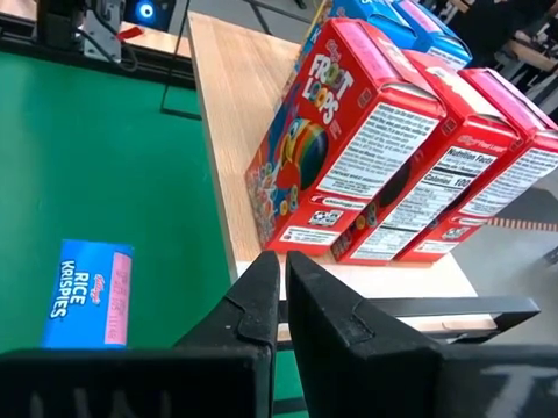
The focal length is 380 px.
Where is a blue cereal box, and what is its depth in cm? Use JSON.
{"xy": [88, 309], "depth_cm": 19.5}
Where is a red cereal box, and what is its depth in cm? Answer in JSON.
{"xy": [538, 152], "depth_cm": 20.6}
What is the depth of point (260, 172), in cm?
25.2
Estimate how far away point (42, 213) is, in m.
0.362
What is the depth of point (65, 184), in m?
0.396
